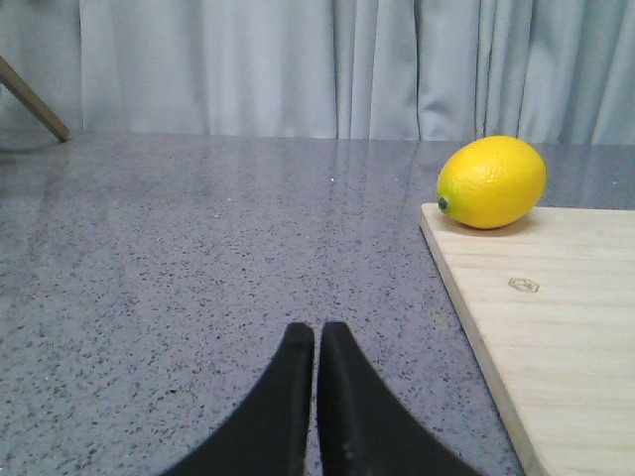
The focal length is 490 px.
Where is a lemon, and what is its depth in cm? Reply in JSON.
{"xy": [490, 183], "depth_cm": 34.1}
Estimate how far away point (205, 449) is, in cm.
6.5
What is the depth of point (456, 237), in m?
0.356
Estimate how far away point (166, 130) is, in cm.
72.0
